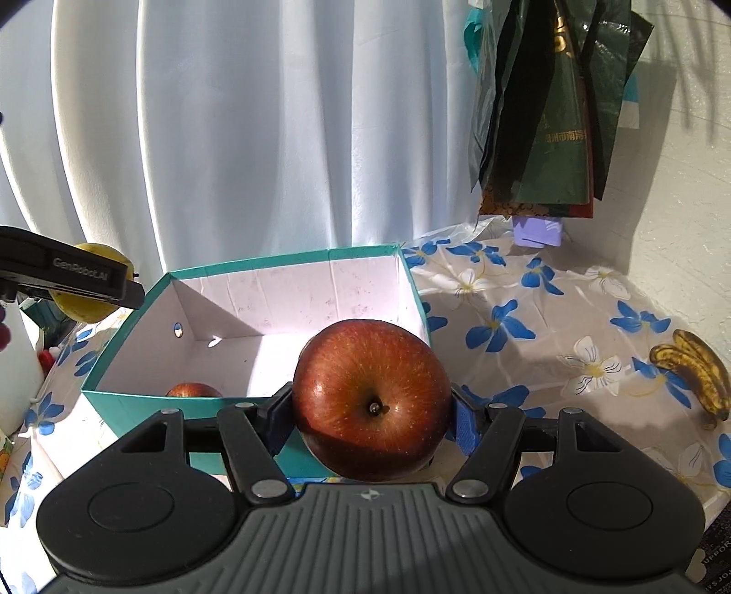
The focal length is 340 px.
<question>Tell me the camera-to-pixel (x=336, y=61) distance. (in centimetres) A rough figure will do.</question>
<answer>43</answer>
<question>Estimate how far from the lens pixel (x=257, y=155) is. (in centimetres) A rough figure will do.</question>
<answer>48</answer>
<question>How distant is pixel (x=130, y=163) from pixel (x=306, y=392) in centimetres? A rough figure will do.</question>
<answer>52</answer>
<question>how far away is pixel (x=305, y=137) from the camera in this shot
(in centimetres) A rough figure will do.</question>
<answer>49</answer>
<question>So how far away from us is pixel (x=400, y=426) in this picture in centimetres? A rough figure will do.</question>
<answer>11</answer>
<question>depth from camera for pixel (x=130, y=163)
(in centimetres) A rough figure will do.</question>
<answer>40</answer>
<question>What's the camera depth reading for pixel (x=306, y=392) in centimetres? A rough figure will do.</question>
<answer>11</answer>
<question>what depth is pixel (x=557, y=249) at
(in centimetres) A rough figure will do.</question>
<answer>57</answer>
